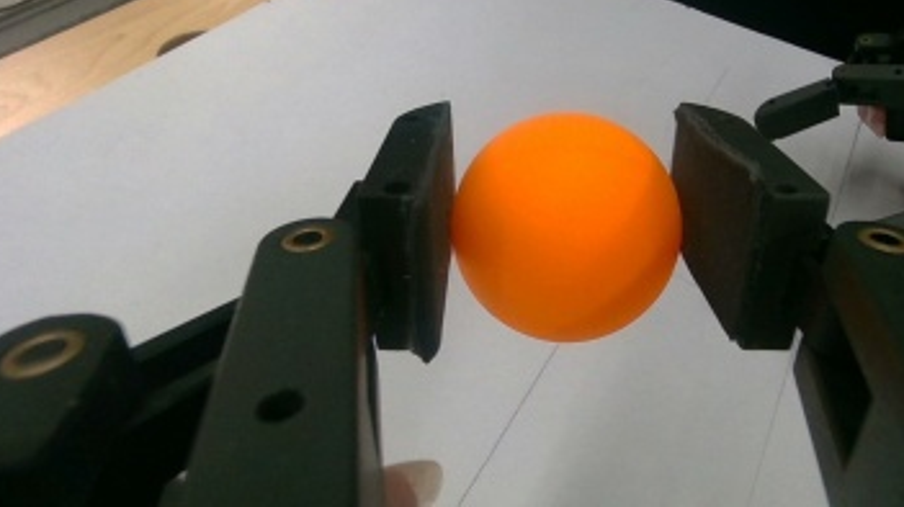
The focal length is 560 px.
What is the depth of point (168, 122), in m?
0.31
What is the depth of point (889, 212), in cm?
31.9
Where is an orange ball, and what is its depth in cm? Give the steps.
Position in the image: (567, 204)
Edges: (486, 147), (646, 307)
Size in pixels = √((646 - 486)² + (307 - 147)²) = 226 px
Actual size ≈ 4.4 cm
Depth = focal length · actual size / size in pixels = 560 · 4.4 / 226 = 10.9 cm
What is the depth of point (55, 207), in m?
0.27
